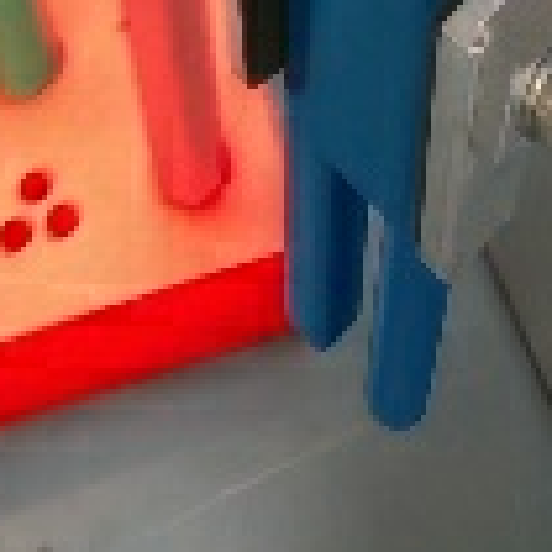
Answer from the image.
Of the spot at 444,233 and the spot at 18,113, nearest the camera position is the spot at 444,233.
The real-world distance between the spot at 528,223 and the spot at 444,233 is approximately 270 mm.
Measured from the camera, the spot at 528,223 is 377 mm away.
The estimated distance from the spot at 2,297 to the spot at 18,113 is 76 mm.
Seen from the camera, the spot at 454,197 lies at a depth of 118 mm.
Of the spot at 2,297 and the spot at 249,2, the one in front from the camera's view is the spot at 249,2.
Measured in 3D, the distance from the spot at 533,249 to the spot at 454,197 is 272 mm.
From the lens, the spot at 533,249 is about 373 mm away.
